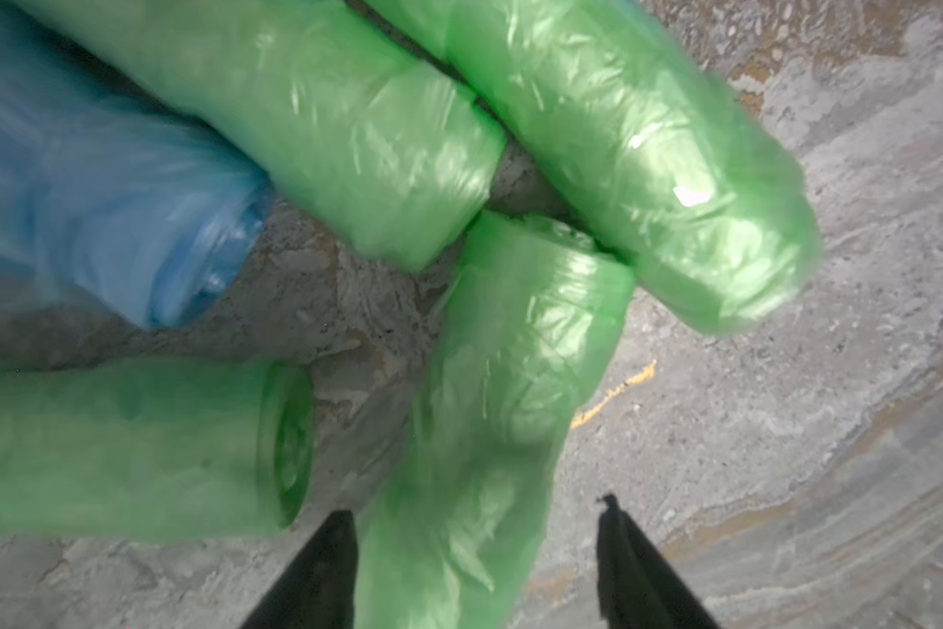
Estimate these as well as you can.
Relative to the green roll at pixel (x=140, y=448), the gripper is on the right.
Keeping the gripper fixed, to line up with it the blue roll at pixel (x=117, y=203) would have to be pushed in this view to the right.
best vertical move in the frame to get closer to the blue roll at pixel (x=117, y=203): up
